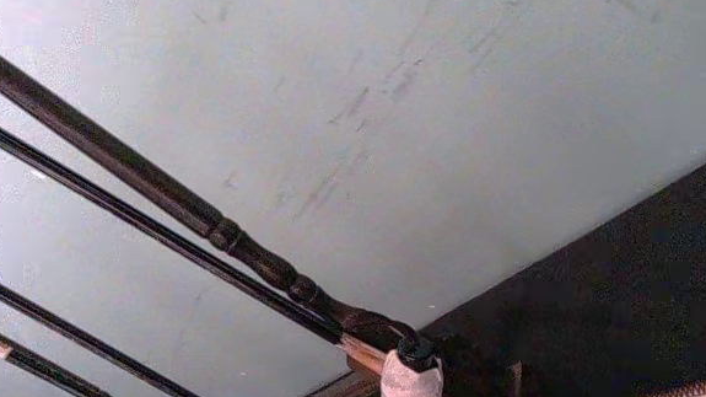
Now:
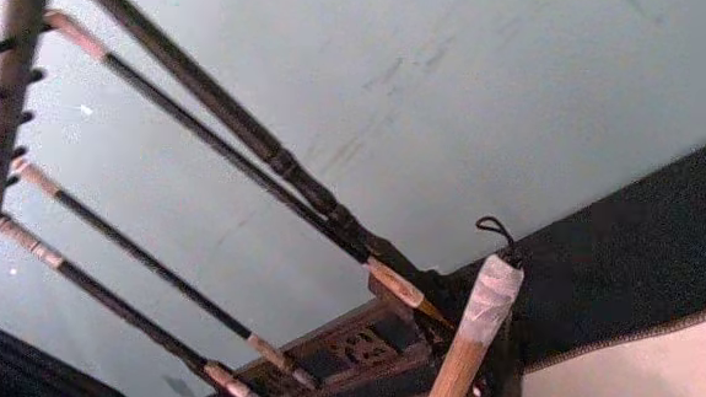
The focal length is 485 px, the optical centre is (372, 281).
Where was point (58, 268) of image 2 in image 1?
[6, 360]
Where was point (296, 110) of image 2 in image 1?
[259, 154]
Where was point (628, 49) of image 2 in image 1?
[622, 54]
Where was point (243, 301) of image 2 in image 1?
[233, 355]
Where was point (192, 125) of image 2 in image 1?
[108, 205]
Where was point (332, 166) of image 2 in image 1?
[305, 211]
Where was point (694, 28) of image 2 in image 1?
[698, 23]
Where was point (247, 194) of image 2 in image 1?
hidden
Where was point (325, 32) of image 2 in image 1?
[279, 68]
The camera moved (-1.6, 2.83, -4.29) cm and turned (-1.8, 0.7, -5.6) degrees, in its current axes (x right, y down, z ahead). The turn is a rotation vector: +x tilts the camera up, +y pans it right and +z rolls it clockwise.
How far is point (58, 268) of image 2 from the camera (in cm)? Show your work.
Match in image 1: (6, 360)
Lens distortion: small
Corrected for the turn = (6, 360) rotated by (1.8, -0.7, 5.6) degrees = (-7, 309)
Disparity in x = -7 - 58 = -65 px
Pixels from centre = -7 - 372 = -379 px
Depth = (focal length * move right - pixels from centre * move ahead) / disparity = (485 * (-1.6) - (-379) * (-4.29)) / (-65) = (-776 - 1625.91) / (-65) = -2401.91 / (-65) = 37.0 cm
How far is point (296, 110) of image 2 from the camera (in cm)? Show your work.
Match in image 1: (259, 154)
Lens distortion: small
Corrected for the turn = (259, 154) rotated by (1.8, -0.7, 5.6) degrees = (266, 126)
Disparity in x = 266 - 296 = -30 px
Pixels from centre = 266 - 372 = -106 px
Depth = (focal length * move right - pixels from centre * move ahead) / disparity = (485 * (-1.6) - (-106) * (-4.29)) / (-30) = (-776 - 454.74) / (-30) = -1230.74 / (-30) = 41.0 cm
